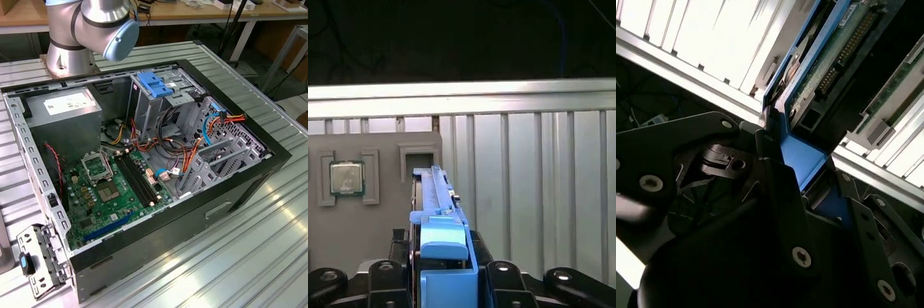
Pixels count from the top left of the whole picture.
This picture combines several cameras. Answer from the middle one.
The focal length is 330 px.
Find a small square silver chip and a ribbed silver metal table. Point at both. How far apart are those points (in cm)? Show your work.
Small square silver chip: pixel (347, 179), depth ≈ 34.9 cm
Ribbed silver metal table: pixel (569, 179), depth ≈ 38.7 cm
Difference across the image ≈ 25.4 cm
Depth difference = 38.7 − 34.9 = 3.8 cm
Straight-line distance = √(difference across the image² + depth difference²) = √(25.4² + 3.8²) = 25.7 cm
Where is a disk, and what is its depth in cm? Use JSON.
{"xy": [433, 199], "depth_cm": 17.8}
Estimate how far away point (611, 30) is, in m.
1.258
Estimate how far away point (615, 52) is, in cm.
126.4
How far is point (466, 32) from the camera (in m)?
1.214
